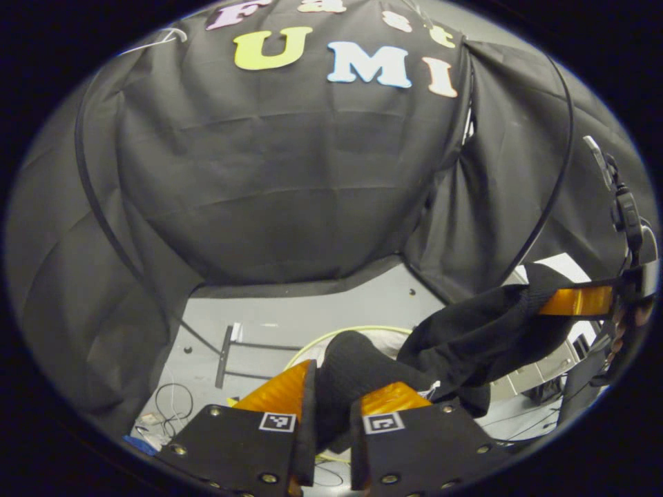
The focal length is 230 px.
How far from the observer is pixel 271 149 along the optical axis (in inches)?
30.29

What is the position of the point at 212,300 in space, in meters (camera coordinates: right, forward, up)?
(-0.735, 1.182, -0.365)

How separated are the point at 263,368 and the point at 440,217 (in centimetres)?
129.3

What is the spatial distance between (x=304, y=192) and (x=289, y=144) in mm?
251

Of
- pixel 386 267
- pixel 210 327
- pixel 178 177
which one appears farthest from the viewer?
pixel 386 267

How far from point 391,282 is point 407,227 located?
0.374 m

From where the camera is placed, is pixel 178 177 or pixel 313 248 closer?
pixel 178 177

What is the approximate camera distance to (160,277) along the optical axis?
0.892 metres

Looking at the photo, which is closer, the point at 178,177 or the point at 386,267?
the point at 178,177

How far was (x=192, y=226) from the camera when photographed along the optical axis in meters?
0.894

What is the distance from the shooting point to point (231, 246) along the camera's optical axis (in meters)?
1.020

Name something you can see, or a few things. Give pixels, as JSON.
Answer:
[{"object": "black knit garment", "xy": [476, 338]}, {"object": "bare white hanger", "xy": [155, 41]}]

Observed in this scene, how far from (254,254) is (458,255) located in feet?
3.655

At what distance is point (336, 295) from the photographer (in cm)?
117.9

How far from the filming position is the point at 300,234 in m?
1.056

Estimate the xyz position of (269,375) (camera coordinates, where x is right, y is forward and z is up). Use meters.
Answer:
(-0.277, 0.803, -0.647)

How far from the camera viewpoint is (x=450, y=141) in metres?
0.942

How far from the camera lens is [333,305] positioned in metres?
1.117
